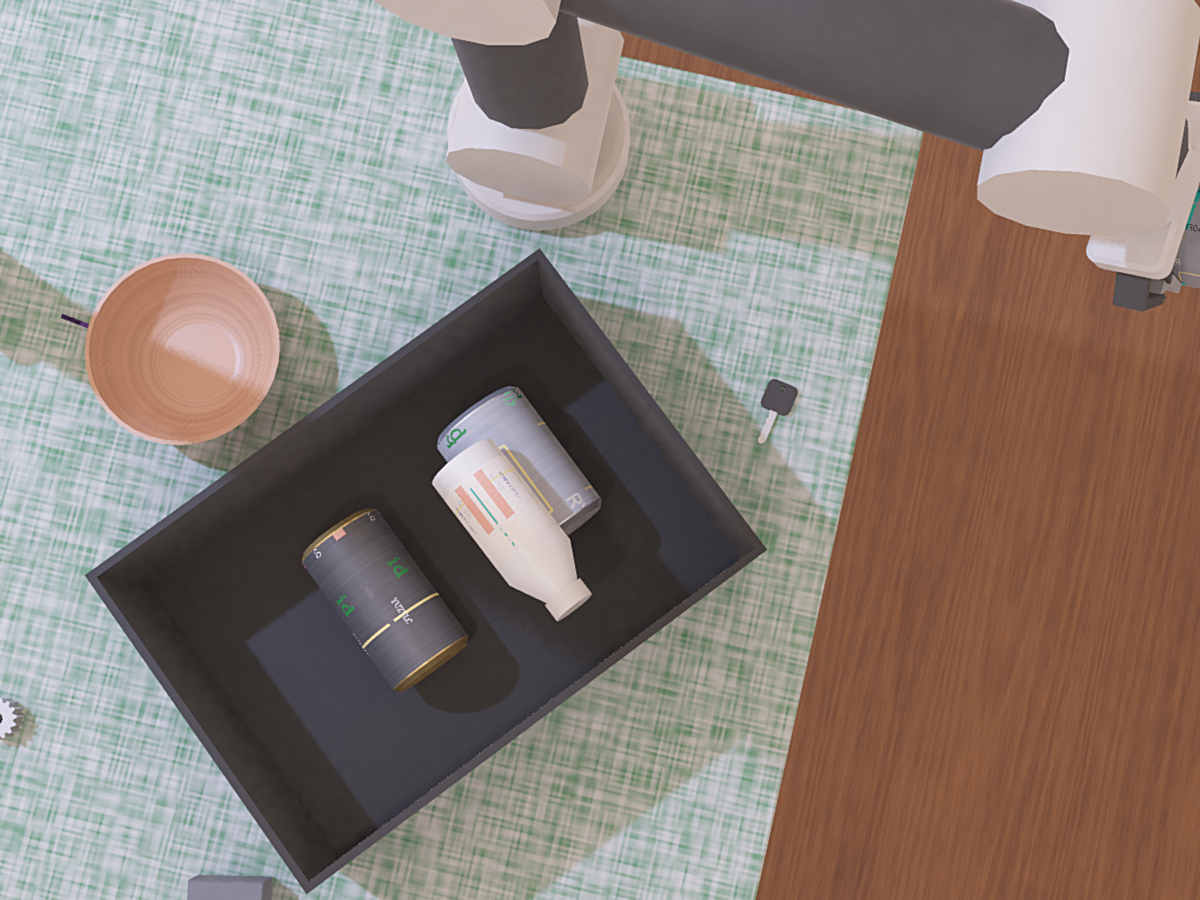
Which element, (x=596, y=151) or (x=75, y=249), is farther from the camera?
(x=75, y=249)

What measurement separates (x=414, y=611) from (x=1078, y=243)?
138.8cm

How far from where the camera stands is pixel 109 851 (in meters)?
1.151

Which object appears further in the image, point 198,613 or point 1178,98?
point 198,613

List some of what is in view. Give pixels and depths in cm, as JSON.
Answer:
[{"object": "can", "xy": [384, 598], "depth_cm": 110.6}, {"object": "bottle", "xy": [512, 526], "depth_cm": 105.5}]

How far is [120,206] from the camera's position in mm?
1215

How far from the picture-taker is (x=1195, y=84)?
7.233 ft

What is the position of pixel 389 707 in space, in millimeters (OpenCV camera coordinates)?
(-156, 190, 1161)

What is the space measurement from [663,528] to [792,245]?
9.48 inches

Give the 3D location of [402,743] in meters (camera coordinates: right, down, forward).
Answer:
(-0.146, 0.216, 1.158)

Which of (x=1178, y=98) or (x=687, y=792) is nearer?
(x=1178, y=98)

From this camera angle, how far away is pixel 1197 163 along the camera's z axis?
98.1 cm

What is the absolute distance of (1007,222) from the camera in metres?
2.178

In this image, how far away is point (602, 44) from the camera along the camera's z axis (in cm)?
109.6

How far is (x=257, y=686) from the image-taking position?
116.3 centimetres

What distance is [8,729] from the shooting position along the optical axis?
1144 millimetres

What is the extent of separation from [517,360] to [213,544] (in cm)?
26.7

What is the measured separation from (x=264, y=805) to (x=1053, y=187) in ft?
2.104
